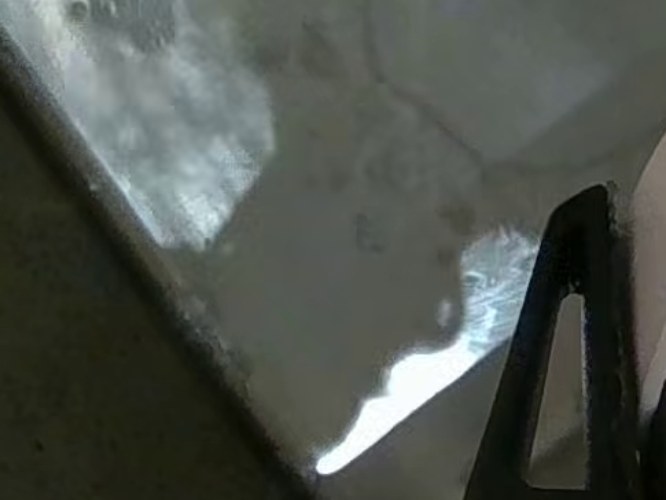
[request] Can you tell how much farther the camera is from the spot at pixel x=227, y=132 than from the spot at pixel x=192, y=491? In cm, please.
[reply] 10.4
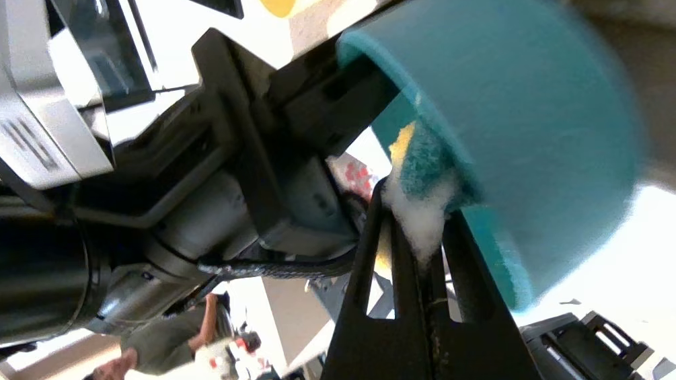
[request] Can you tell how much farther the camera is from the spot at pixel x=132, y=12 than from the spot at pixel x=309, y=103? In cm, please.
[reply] 95.9
